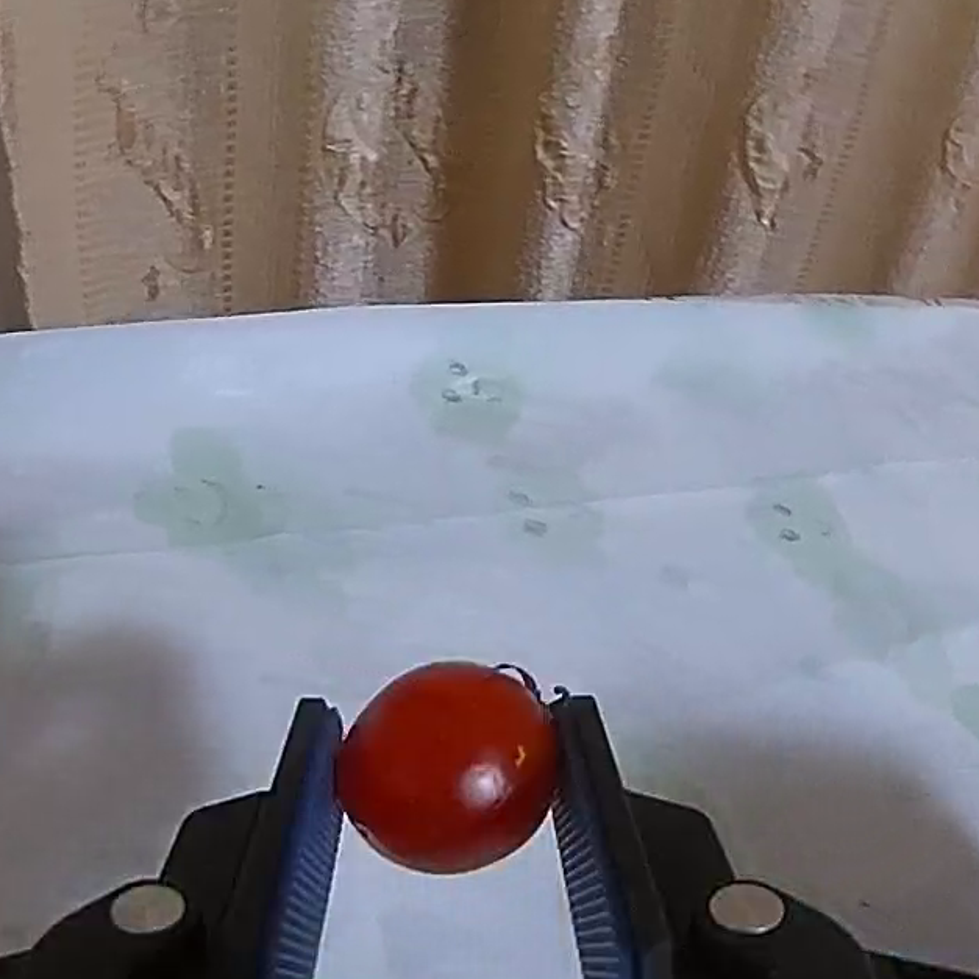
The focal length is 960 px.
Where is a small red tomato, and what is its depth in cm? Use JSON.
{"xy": [452, 764], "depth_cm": 10.8}
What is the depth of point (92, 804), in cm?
24.5
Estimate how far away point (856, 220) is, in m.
0.777
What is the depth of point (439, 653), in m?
0.301
